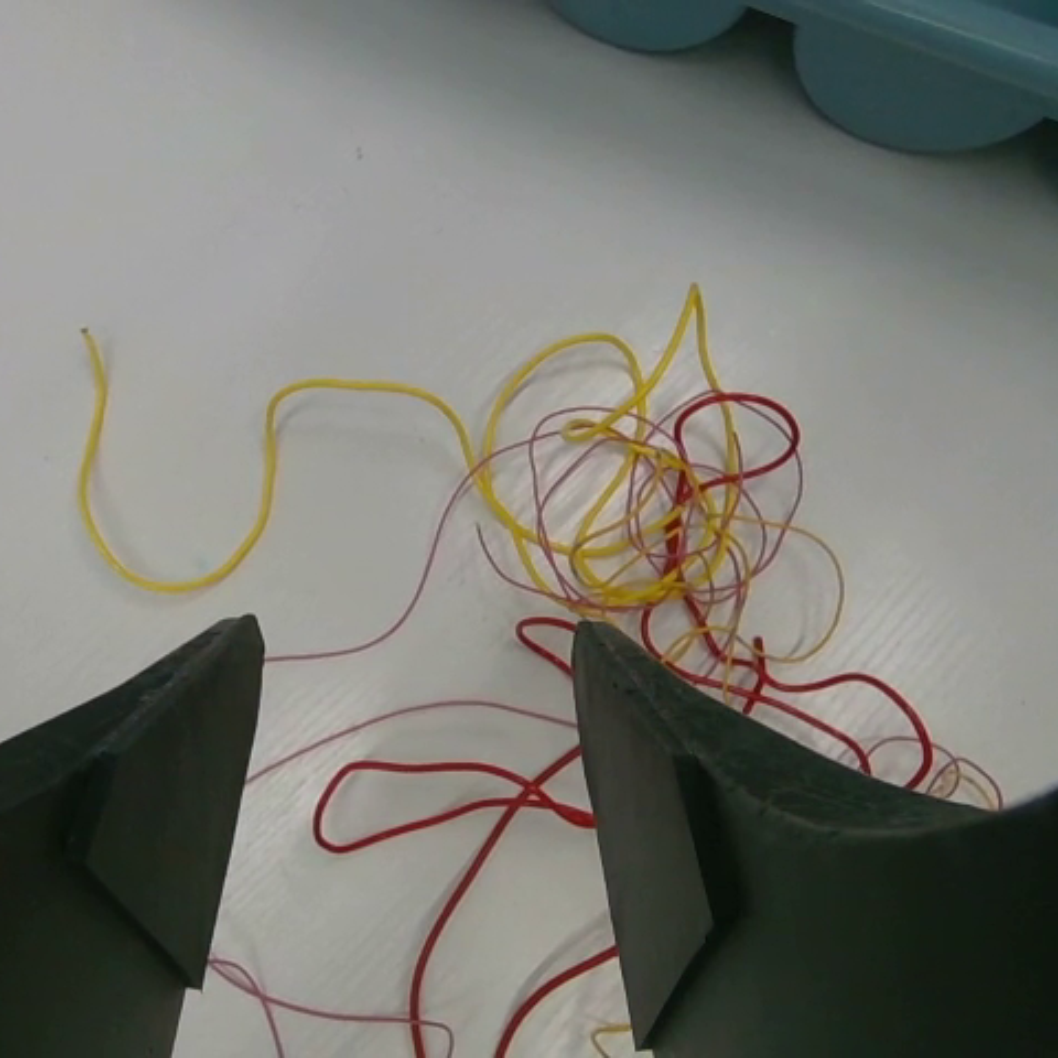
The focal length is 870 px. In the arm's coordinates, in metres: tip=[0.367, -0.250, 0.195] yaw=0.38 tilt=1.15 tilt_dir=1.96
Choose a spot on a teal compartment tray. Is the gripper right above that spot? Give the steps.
Teal compartment tray: at (915, 76)
Spot straight below the gripper: (442, 708)
Gap right in the picture ≈ 0.179 m
Gap up in the picture ≈ 0.228 m
Picture right, in the arm's axes = (cos(yaw), sin(yaw)) = (cos(0.38), sin(0.38)) = (0.929, 0.371)
Picture up, in the arm's axes = (-sin(yaw), cos(yaw)) = (-0.371, 0.929)
Move = gap right × picture right + gap up × picture up = 0.179 × (0.929, 0.371) + 0.228 × (-0.371, 0.929) = (0.082, 0.278) m
New position = tip + move = (0.367, -0.250) + (0.082, 0.278) = (0.449, 0.028) m
Length of the move = √(0.082² + 0.278²) = 0.290 m
Lined up (within 0.02 m)? 0.290 ≥ 0.02, so no
